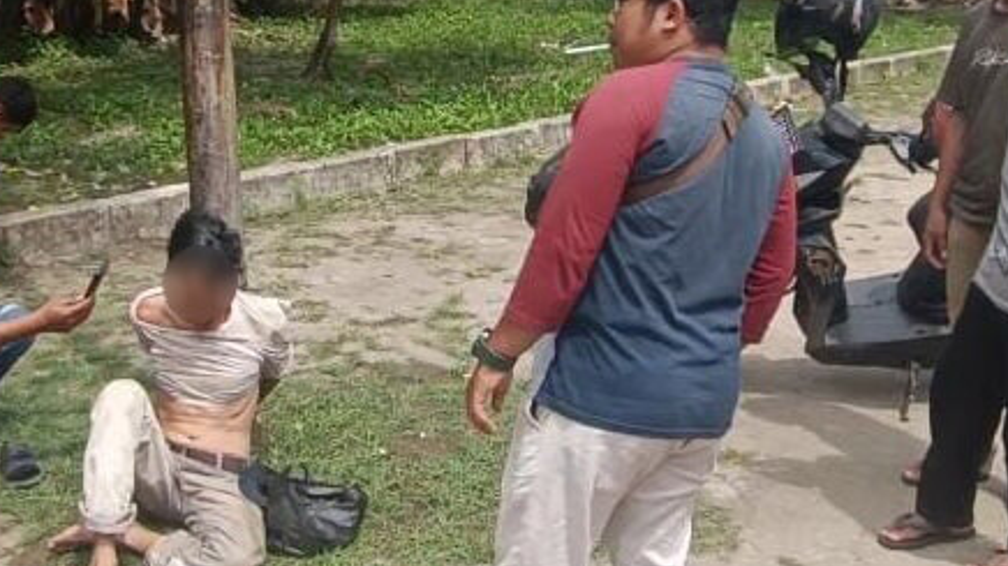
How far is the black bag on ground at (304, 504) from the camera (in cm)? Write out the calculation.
Endpoints: (249, 497), (368, 497)
Actual size ~ 29.7 cm
Size in the image = 368 - 249 = 119 px
Focal length ~ 1400 px
Depth = focal length * actual size / size in the image = 1400 * 29.7 / 119 = 349.4 cm
